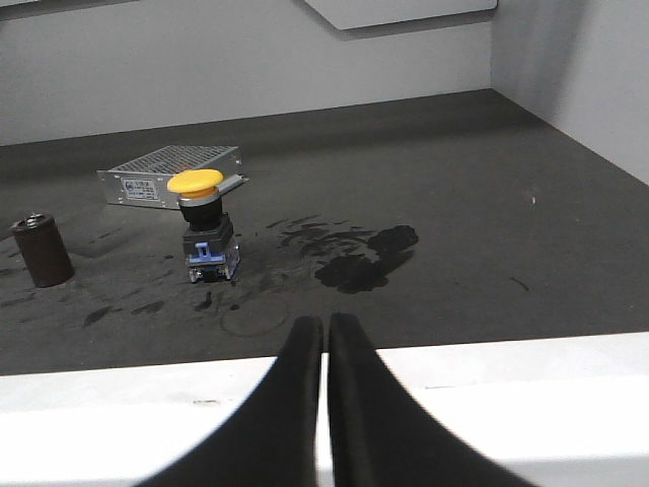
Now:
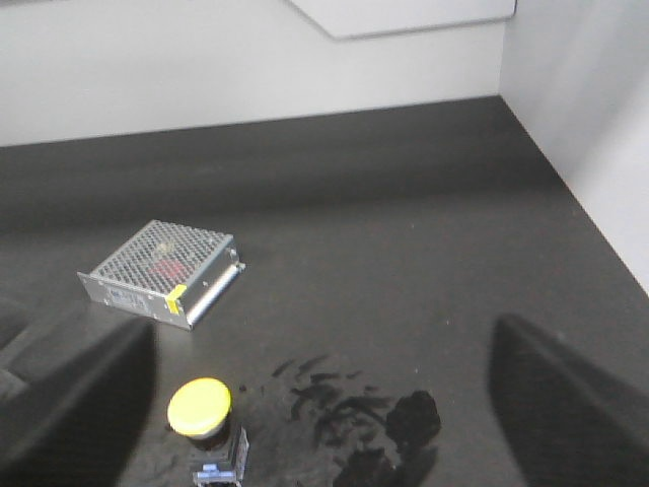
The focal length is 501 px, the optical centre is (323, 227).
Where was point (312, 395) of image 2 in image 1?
[302, 234]
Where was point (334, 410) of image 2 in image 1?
[320, 239]
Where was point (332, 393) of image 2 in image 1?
[320, 232]
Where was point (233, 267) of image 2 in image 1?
[238, 176]
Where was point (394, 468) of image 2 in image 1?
[373, 262]
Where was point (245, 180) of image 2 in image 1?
[255, 141]
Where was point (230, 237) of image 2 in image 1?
[236, 148]
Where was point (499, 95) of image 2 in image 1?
[491, 88]
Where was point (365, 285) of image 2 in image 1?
[357, 181]
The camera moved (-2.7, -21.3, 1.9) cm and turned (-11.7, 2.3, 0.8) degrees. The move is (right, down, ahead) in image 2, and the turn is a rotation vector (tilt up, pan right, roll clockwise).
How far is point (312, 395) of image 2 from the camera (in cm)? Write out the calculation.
Match in image 1: (302, 234)
Lens distortion: small
Without the rotation = (302, 234) rotated by (11.7, -2.3, -0.8) degrees = (281, 131)
Shift in y = 131 - 395 = -264 px
Pixels from centre = 131 - 227 = -96 px
Depth = (focal length × move down - pixels from centre × move ahead) / shift = (501 × (-21.3) - (-96) × 1.9) / (-264) = (-10671.3 - (-182.4)) / (-264) = -10488.9 / (-264) = 39.7 cm
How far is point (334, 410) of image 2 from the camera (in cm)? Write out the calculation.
Match in image 1: (320, 239)
Lens distortion: small
Without the rotation = (320, 239) rotated by (11.7, -2.3, -0.8) degrees = (299, 136)
Shift in y = 136 - 410 = -274 px
Pixels from centre = 136 - 227 = -91 px
Depth = (focal length × move down - pixels from centre × move ahead) / shift = (501 × (-21.3) - (-91) × 1.9) / (-274) = (-10671.3 - (-172.9)) / (-274) = -10498.4 / (-274) = 38.3 cm
